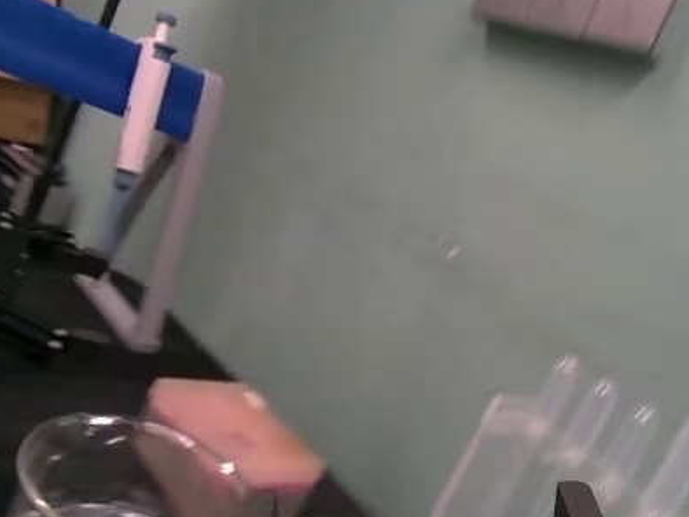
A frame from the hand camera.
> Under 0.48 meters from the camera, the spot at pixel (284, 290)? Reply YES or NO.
NO.
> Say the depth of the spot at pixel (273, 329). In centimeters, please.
109.6
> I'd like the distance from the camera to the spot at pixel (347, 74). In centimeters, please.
107.8
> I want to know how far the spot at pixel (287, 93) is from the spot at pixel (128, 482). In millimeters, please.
943
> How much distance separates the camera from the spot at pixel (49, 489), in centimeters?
28.5
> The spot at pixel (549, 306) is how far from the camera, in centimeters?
77.4
